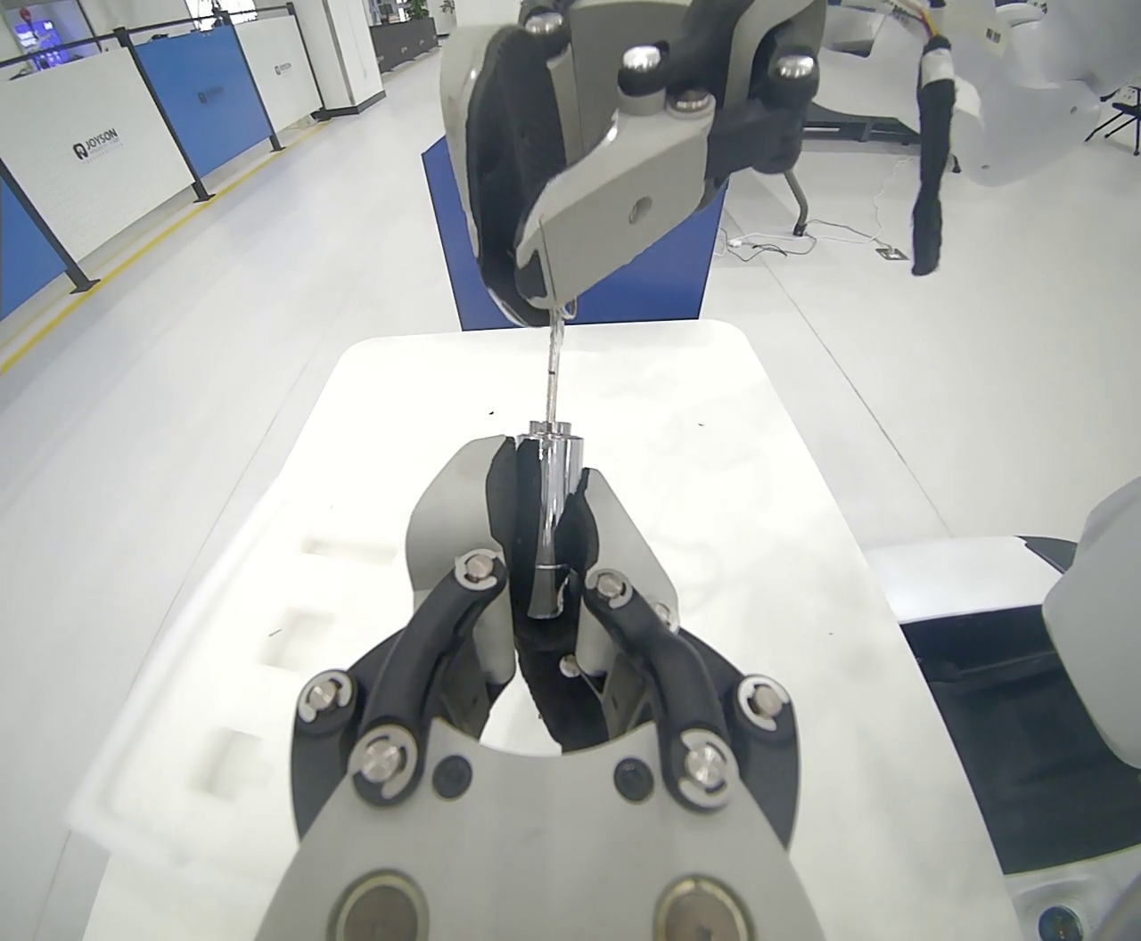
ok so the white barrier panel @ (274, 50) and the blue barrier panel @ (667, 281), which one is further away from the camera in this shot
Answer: white barrier panel
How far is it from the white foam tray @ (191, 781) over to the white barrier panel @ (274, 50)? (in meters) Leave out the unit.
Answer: 6.162
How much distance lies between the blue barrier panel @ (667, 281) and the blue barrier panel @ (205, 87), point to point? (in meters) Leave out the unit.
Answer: 4.851
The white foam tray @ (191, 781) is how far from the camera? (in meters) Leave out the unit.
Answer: 0.265
